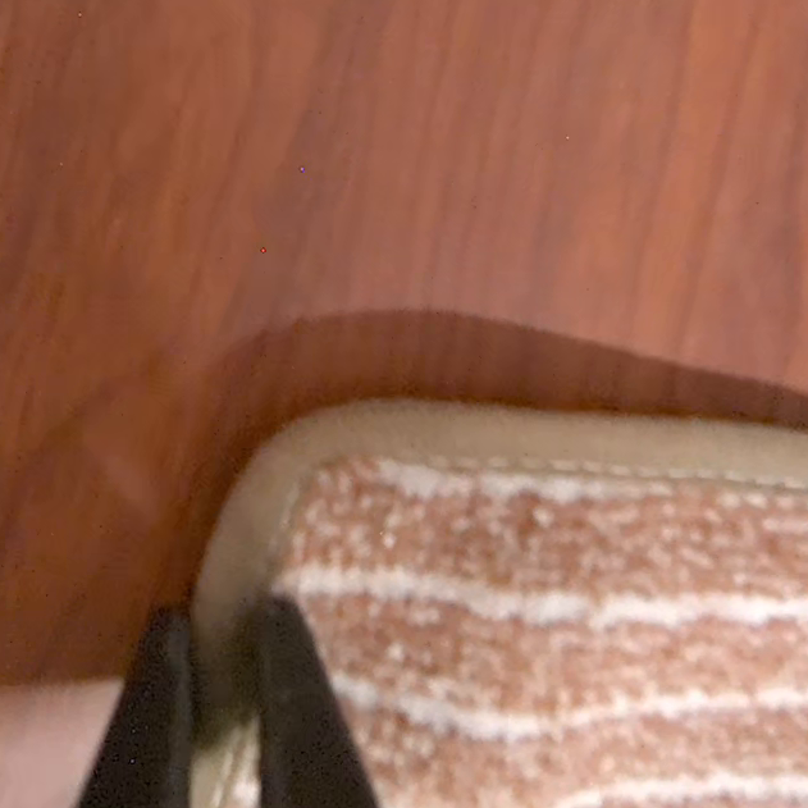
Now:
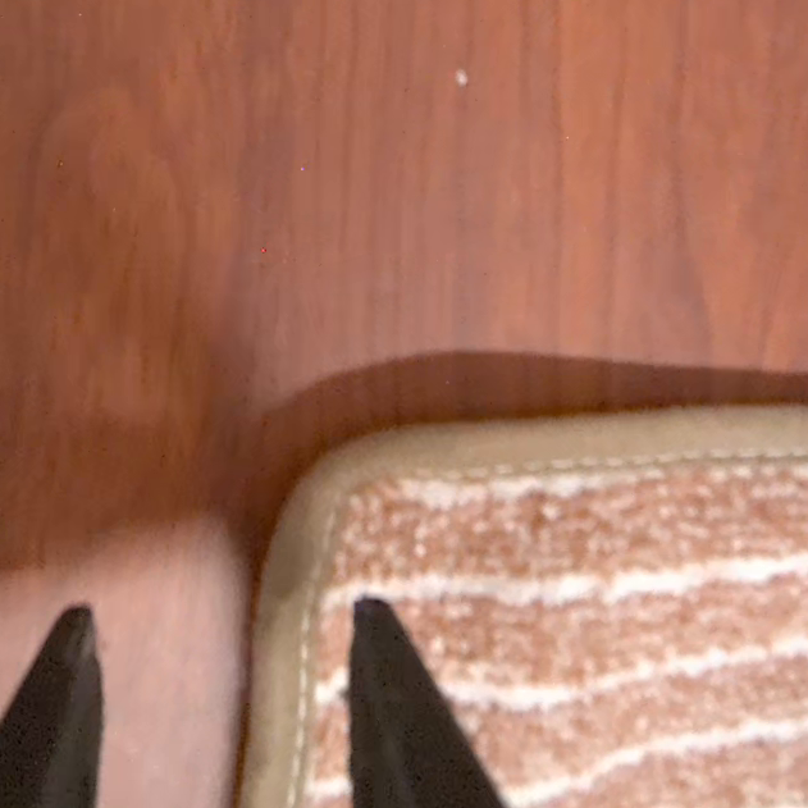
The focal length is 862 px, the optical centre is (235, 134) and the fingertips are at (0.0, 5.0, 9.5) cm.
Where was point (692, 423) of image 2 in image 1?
[712, 437]
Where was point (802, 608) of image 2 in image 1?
[795, 658]
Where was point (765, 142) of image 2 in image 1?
out of view
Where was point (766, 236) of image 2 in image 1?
out of view
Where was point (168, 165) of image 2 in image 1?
out of view
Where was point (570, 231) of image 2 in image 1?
[675, 163]
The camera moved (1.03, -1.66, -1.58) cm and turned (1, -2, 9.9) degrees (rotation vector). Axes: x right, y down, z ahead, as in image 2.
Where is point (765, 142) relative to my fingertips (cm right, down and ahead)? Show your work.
Match in image 1: out of view, so can't triangulate
Depth ≈ 11.9 cm
Right of the camera = (x - centre x) · depth / focal length = (765 - 235) · 11.9 / 862 = 7.3 cm
Down from the camera = (y - centre y) · depth / focal length = (142 - 134) · 11.9 / 862 = 0.1 cm
From the fingertips = (right, down, depth) - fingertips = (7.3, 0.1, 11.9) - (0.0, 5.0, 9.5) = (7.3, -4.9, 2.4) cm
Between the fingers? no
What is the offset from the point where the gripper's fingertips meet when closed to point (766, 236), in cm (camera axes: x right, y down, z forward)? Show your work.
Match in image 1: out of view, so can't triangulate
Depth ≈ 12.1 cm
Right of the camera = (x - centre x) · depth / focal length = (766 - 235) · 12.1 / 862 = 7.5 cm
Down from the camera = (y - centre y) · depth / focal length = (236 - 134) · 12.1 / 862 = 1.4 cm
From the fingertips = (right, down, depth) - fingertips = (7.5, 1.4, 12.1) - (0.0, 5.0, 9.5) = (7.5, -3.6, 2.6) cm
Between the fingers? no
